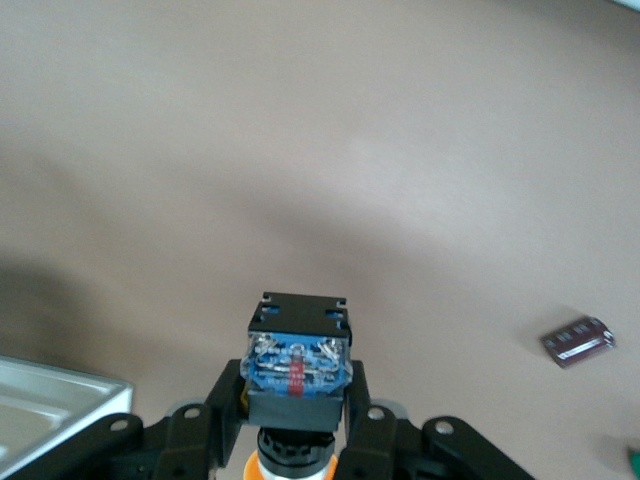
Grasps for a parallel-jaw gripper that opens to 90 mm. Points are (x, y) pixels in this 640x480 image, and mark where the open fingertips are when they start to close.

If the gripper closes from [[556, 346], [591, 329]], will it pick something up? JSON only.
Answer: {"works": false, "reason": "too_narrow"}

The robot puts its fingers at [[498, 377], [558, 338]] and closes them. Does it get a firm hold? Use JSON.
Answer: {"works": false, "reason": "finger_hits_object"}

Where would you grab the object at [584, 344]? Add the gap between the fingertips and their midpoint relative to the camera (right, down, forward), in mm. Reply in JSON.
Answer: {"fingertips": [[557, 317], [590, 361]], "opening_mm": 54, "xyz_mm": [244, 95, 372]}

